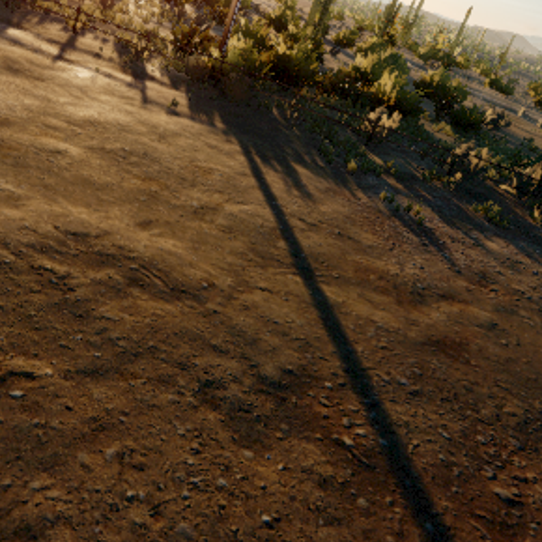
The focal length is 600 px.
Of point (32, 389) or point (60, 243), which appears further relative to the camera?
point (60, 243)

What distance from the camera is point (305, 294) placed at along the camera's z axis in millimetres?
7909

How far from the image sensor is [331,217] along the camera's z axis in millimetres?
11121

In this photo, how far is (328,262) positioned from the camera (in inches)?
362

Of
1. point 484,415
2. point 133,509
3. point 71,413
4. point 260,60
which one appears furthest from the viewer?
point 260,60

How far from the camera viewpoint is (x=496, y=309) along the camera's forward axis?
10041 mm

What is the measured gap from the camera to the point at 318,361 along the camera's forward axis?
6593 millimetres

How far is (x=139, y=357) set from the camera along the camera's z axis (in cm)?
551

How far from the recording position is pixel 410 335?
799 centimetres

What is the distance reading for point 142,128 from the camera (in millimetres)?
11867

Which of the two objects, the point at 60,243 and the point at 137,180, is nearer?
the point at 60,243

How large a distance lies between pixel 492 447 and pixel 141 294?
12.9 feet

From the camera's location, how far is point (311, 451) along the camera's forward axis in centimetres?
531

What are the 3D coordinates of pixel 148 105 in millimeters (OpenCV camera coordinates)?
(-2908, -3881, 13659)

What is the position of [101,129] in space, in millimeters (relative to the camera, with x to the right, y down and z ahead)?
(-3211, -2660, 10881)

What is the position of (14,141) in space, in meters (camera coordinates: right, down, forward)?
(-4.02, -2.03, 8.85)

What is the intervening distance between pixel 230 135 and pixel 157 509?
10.8m

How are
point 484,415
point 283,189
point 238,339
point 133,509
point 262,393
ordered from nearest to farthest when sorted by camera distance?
point 133,509 → point 262,393 → point 238,339 → point 484,415 → point 283,189

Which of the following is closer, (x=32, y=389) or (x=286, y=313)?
(x=32, y=389)

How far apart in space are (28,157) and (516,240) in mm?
10849

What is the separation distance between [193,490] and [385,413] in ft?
8.11

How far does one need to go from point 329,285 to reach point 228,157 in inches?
187

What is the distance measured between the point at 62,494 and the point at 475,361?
18.8 feet
